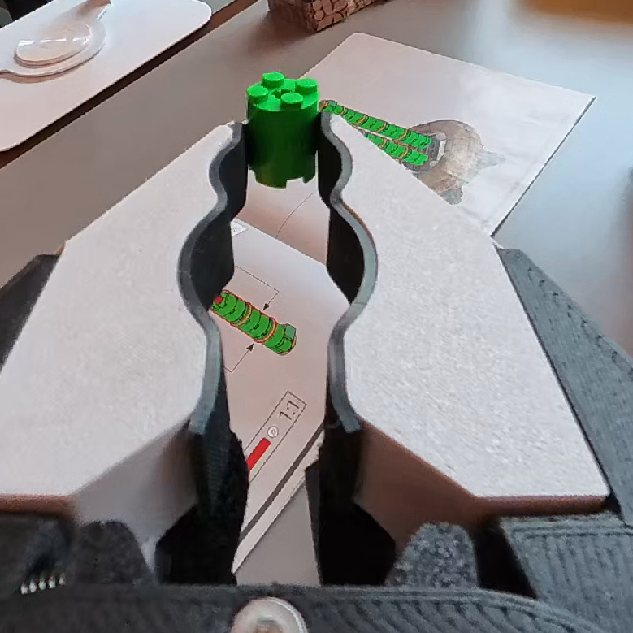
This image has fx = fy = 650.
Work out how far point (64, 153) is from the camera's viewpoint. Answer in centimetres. 41.0
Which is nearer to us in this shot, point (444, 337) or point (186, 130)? point (444, 337)
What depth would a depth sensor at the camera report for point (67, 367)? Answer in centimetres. 7.9
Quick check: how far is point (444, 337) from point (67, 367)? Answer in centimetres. 4.6
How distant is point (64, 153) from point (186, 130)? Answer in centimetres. 8.2
